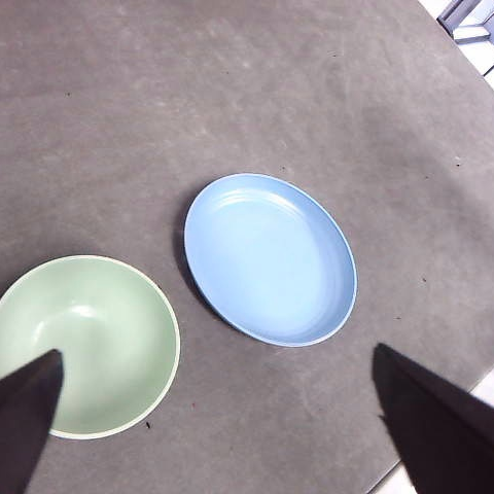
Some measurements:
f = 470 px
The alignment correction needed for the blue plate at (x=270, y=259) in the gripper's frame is 0.054 metres to the right and 0.119 metres down.
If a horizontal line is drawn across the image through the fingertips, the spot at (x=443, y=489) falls below it.
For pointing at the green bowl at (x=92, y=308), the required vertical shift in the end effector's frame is down.
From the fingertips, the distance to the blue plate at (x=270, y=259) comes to 0.387 metres.
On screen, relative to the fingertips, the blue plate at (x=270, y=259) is higher.
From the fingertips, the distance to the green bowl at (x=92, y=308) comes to 0.301 metres.
